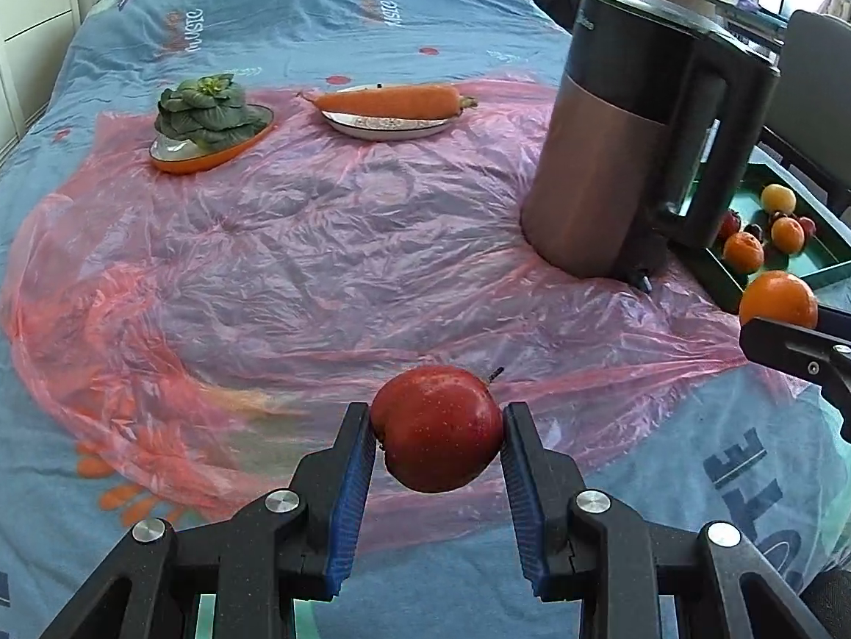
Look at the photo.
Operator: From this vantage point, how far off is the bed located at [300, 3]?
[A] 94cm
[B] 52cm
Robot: A
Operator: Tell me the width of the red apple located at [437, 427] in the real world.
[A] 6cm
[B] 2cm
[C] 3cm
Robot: C
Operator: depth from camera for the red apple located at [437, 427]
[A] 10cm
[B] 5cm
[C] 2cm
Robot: A
